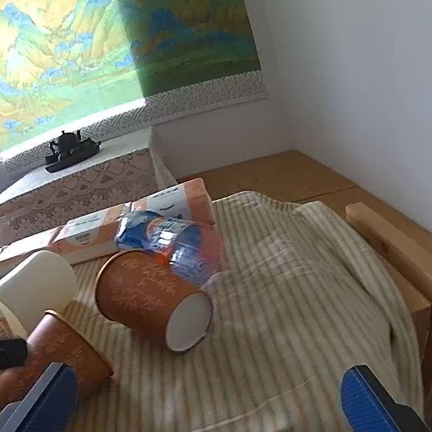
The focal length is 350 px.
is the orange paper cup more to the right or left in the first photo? left
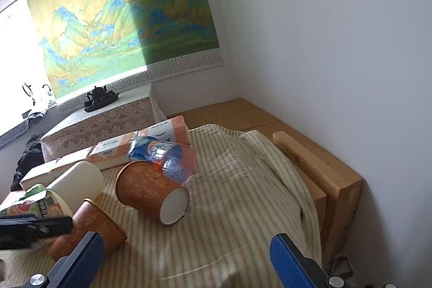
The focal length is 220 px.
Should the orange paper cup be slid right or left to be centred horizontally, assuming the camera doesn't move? right
